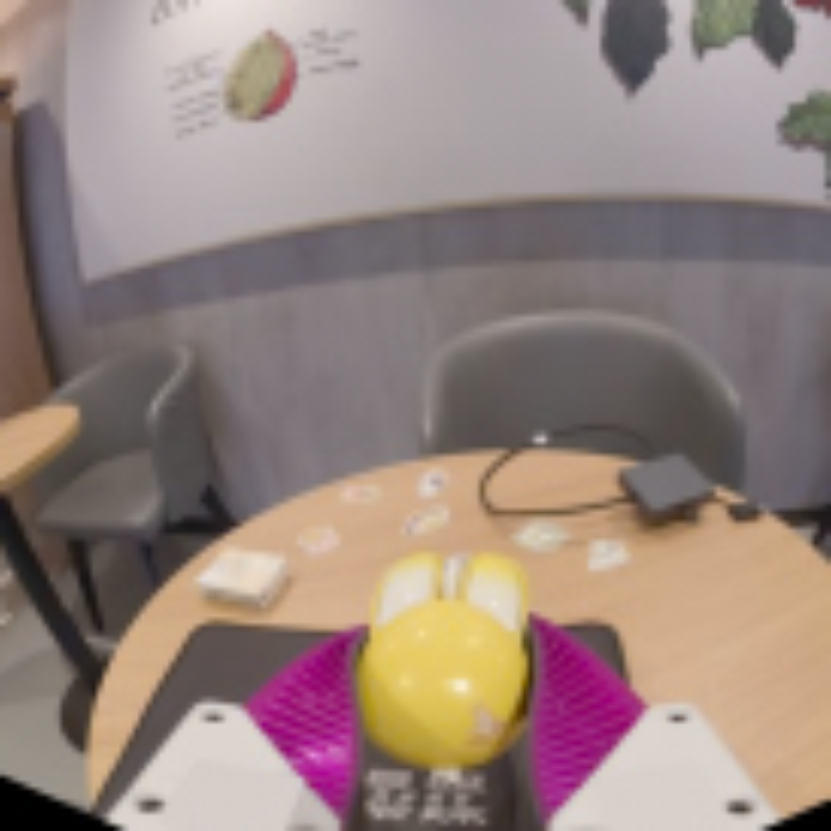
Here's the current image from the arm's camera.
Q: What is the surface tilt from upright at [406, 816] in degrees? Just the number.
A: 89
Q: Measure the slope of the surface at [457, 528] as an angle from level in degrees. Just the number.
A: 0
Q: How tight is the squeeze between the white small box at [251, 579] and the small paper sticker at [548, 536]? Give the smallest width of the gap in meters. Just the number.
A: 0.18
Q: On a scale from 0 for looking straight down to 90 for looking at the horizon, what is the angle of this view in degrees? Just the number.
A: 67
